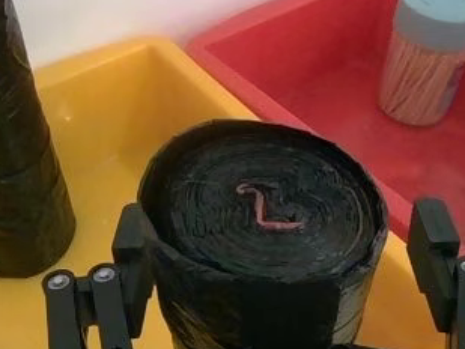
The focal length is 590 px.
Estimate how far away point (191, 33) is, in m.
0.34
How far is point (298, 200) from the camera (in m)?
0.14
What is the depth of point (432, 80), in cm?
35.5
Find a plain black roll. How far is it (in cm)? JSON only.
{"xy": [268, 220], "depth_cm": 11.9}
